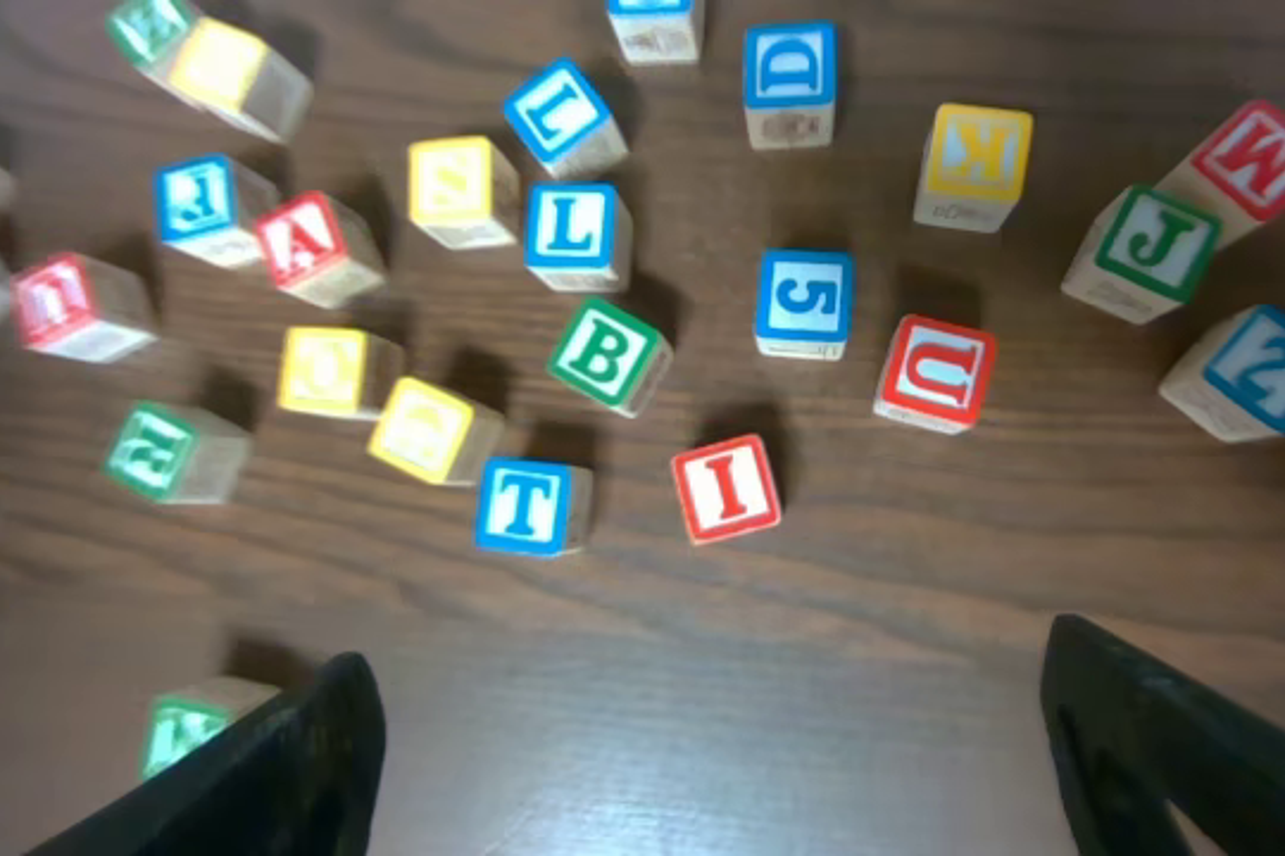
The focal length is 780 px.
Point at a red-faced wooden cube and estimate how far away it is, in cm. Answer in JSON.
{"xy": [322, 253], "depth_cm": 27.9}
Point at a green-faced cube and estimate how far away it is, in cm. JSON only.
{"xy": [1152, 238], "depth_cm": 23.6}
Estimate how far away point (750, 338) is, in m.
0.282
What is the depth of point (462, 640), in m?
0.286
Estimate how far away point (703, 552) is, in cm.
27.7
